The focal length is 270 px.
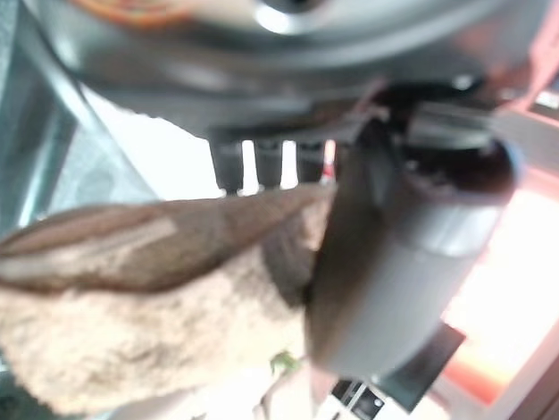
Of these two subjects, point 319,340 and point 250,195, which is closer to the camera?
point 319,340

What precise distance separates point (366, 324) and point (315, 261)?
0.025 meters

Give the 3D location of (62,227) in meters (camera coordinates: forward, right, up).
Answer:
(0.105, -0.081, -0.007)

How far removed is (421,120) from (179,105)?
5.2 centimetres

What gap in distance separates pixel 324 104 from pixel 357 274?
0.131 feet

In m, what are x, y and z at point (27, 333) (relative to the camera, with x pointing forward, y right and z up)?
(0.088, -0.081, -0.040)

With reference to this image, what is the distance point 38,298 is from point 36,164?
21.3 centimetres

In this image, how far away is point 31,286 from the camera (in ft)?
0.306

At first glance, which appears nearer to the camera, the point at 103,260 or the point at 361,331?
the point at 361,331

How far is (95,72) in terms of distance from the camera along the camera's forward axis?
54 millimetres

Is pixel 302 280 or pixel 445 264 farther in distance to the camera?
pixel 302 280

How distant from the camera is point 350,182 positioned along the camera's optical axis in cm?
6.5

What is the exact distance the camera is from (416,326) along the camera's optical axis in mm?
66

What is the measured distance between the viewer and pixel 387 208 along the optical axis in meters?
0.053

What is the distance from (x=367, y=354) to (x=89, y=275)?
9.7 centimetres

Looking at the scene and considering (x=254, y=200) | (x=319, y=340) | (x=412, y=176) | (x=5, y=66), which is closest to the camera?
(x=412, y=176)

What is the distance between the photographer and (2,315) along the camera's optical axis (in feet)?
0.287

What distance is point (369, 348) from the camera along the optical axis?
0.072 meters

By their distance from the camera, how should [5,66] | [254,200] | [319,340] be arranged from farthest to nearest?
[5,66]
[254,200]
[319,340]

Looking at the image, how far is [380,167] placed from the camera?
5.5cm

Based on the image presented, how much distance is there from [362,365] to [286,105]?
76 mm

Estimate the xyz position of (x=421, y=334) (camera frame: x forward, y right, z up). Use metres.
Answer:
(0.069, 0.038, -0.033)

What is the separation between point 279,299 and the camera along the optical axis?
0.104m
